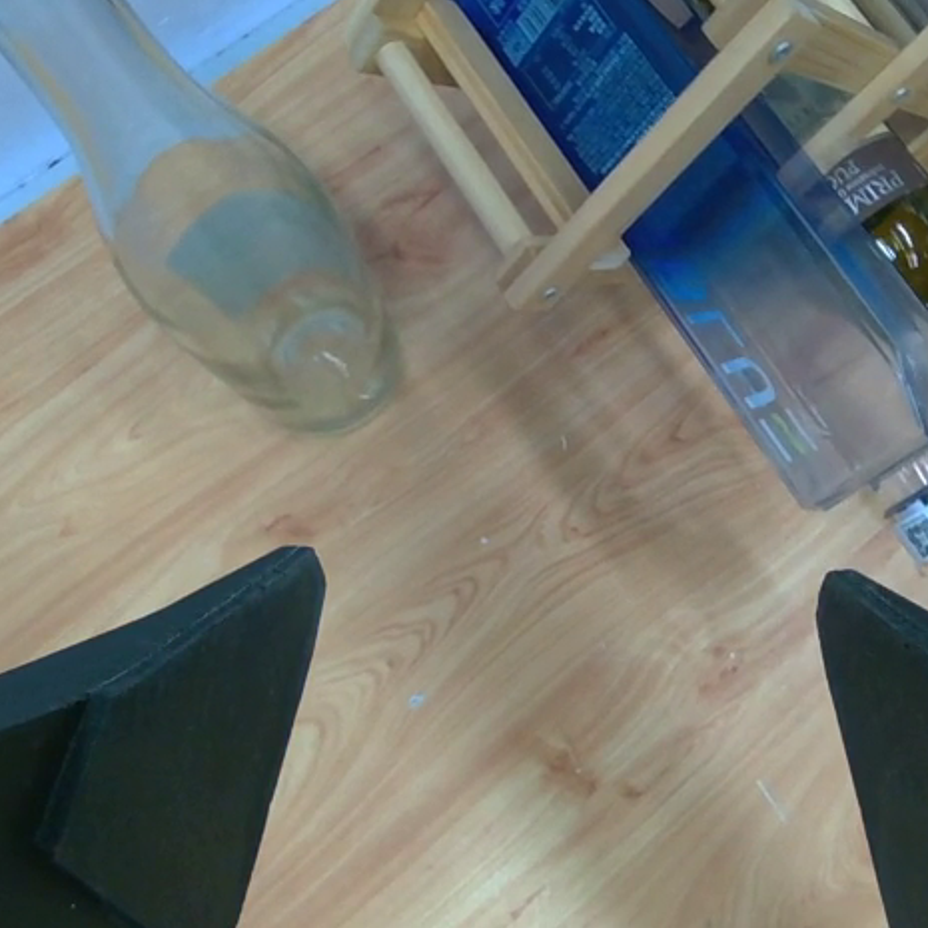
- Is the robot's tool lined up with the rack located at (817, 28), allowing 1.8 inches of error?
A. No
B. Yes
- A
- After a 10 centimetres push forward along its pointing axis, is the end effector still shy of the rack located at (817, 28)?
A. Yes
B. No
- A
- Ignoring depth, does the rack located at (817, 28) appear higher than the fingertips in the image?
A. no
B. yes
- B
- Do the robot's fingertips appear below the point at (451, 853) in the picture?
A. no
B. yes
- A
